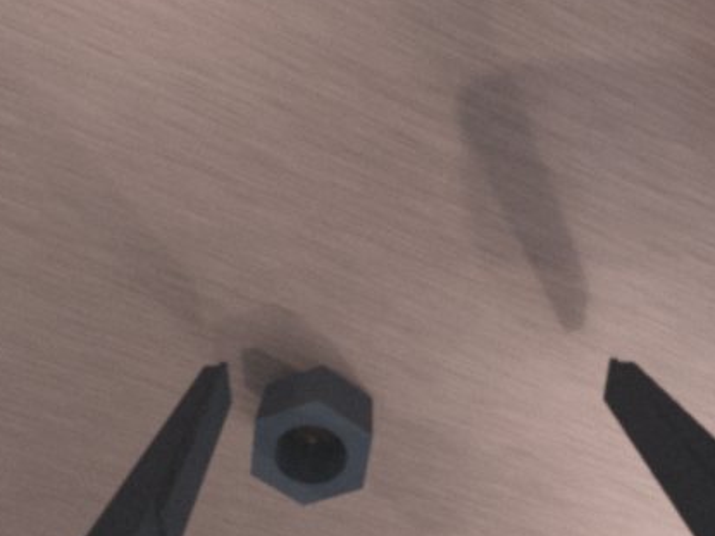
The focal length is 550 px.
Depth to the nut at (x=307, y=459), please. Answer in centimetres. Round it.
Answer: about 13 cm
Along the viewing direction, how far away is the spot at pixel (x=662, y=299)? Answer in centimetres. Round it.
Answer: about 12 cm
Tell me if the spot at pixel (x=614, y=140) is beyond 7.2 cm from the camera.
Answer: yes
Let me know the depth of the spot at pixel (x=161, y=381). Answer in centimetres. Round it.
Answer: about 13 cm
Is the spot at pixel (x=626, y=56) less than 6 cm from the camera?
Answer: no
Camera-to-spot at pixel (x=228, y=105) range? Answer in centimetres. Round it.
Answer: about 11 cm
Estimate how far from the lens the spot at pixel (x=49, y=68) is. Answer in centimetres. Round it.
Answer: about 10 cm
